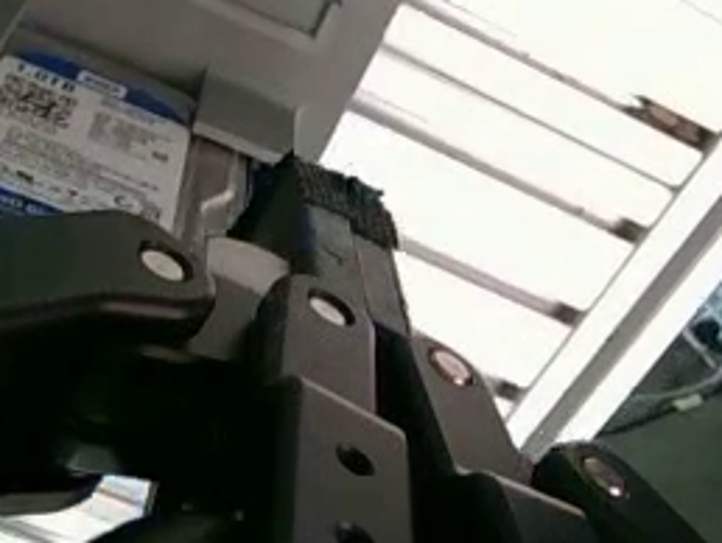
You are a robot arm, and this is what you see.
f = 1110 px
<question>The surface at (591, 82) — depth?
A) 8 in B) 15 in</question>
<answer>B</answer>
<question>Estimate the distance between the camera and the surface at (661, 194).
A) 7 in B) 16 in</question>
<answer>B</answer>
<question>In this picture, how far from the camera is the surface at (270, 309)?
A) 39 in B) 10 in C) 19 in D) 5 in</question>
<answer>D</answer>
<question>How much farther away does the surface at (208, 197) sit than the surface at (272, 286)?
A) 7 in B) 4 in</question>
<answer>A</answer>
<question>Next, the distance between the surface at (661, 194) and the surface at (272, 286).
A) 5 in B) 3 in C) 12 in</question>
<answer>C</answer>
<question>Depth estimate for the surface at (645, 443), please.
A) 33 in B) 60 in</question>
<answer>B</answer>
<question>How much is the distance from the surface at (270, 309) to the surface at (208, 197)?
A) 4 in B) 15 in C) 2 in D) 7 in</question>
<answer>D</answer>
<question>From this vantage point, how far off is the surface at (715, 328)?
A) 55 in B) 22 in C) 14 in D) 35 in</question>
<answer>A</answer>
